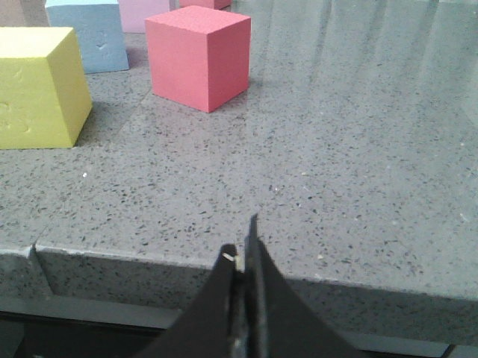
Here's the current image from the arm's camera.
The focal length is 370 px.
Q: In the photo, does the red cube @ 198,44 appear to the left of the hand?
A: Yes.
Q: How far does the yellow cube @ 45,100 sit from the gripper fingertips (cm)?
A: 17.7
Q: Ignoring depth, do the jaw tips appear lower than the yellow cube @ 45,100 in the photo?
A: Yes.
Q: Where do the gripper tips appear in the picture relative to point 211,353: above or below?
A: Above.
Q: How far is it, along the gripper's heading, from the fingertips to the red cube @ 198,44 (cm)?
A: 18.1
